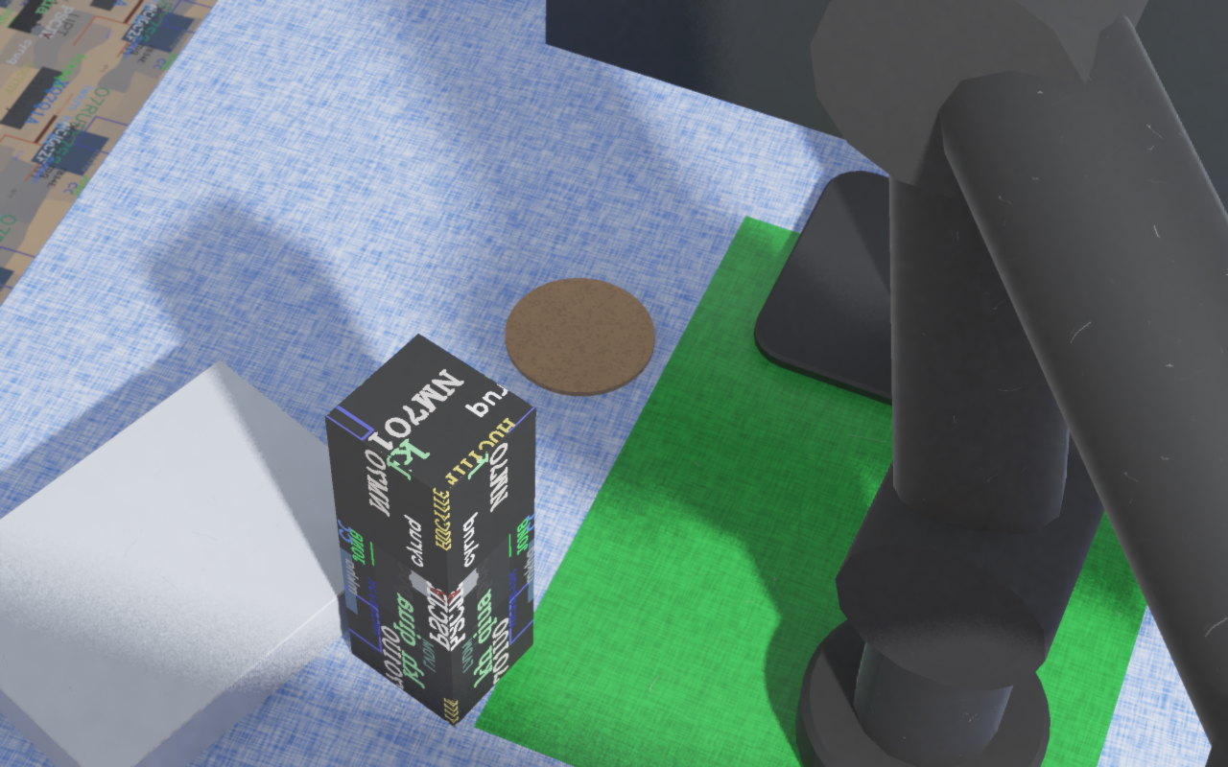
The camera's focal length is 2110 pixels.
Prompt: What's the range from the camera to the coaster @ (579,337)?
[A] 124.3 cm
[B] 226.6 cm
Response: A

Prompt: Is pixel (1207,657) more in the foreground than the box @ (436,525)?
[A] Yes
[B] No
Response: A

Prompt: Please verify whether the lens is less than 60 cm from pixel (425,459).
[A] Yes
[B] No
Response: B

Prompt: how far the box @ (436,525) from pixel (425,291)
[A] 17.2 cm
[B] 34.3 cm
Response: B

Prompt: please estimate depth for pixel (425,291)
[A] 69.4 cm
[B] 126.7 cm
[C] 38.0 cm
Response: B

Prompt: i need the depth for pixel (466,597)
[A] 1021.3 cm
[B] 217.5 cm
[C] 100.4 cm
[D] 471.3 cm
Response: C

